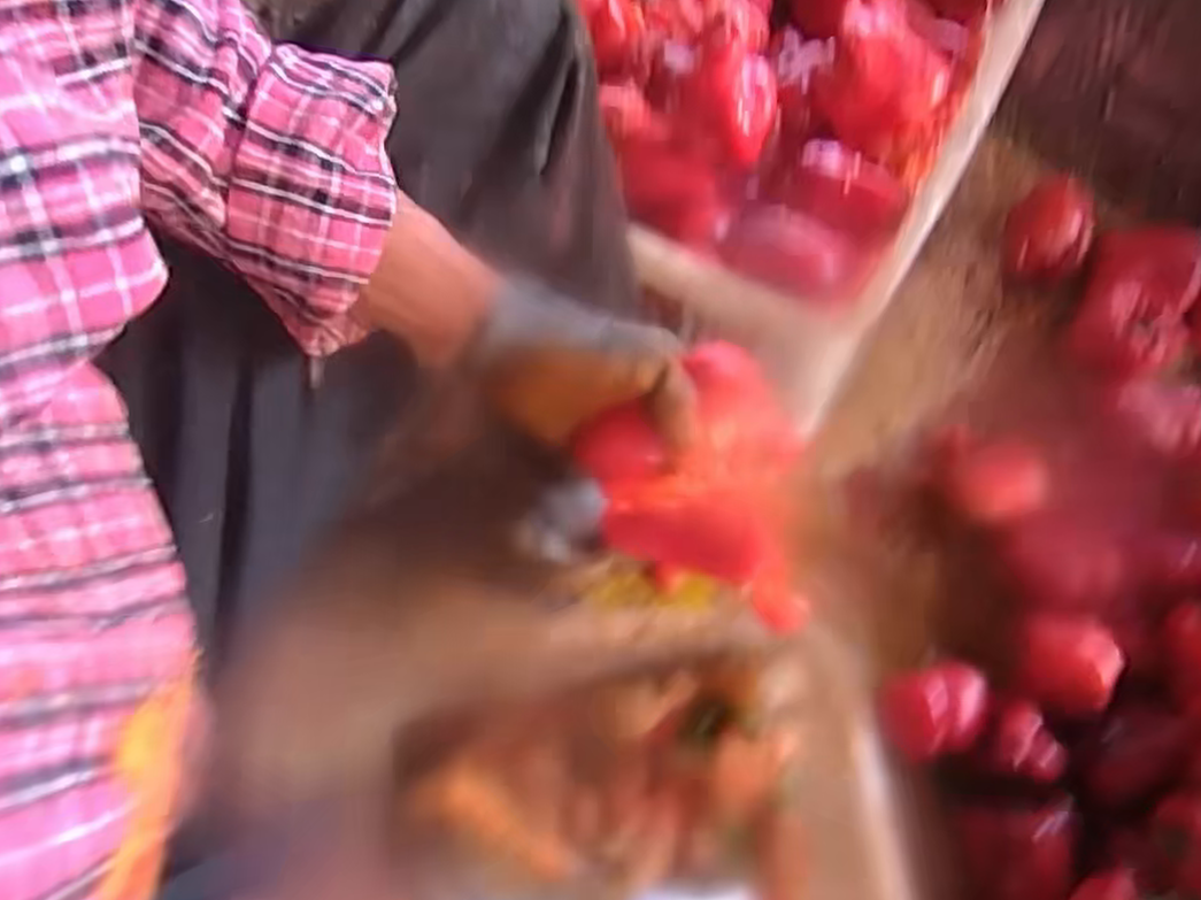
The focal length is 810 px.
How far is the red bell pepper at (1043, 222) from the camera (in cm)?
80.6
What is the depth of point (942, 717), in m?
0.626
